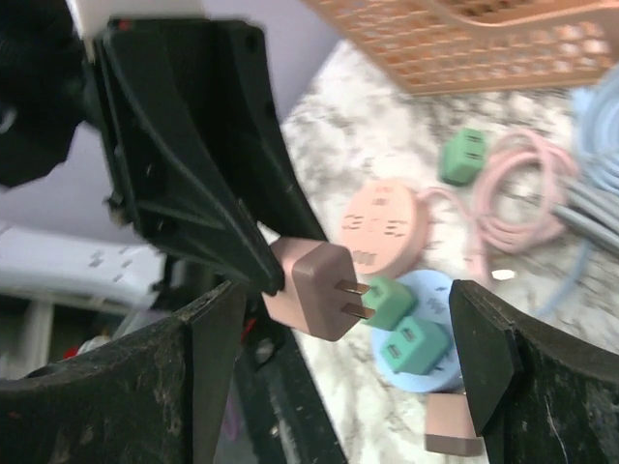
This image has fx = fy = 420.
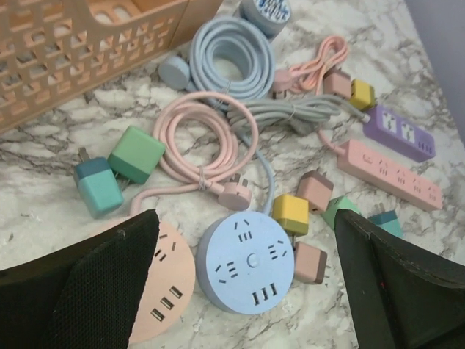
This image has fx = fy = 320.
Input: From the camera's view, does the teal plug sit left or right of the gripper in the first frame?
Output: Right.
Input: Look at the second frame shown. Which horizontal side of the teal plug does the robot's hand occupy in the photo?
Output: Right.
